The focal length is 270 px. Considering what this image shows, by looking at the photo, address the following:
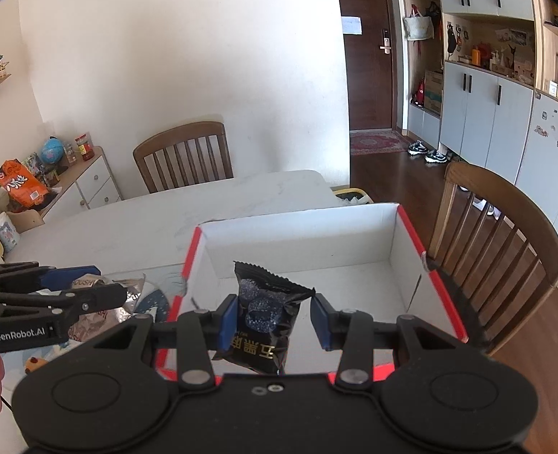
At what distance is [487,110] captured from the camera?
1.386m

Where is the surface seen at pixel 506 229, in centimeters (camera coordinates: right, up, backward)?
(158.3, -0.1, -135.8)

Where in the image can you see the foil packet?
(131, 293)

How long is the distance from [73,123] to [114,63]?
0.420 metres

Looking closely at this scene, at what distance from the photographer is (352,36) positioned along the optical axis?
2.238 metres

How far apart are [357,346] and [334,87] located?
130.5 cm

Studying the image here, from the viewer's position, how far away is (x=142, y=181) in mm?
1337

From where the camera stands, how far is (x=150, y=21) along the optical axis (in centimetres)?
83.4

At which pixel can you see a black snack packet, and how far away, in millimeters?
[260,338], 128 millimeters

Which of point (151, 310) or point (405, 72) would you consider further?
point (405, 72)

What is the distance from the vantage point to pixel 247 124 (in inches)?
48.54

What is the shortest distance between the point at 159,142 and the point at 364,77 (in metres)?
2.424

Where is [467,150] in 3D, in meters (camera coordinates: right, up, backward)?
(1.564, 0.651, -1.756)

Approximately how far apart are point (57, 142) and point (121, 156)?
412 millimetres

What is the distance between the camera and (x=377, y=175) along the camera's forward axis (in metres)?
2.151

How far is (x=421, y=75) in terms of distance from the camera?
2.234m

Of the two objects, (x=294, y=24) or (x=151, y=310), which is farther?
(x=294, y=24)

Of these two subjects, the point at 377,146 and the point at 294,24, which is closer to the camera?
the point at 294,24

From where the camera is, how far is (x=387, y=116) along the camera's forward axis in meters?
2.841
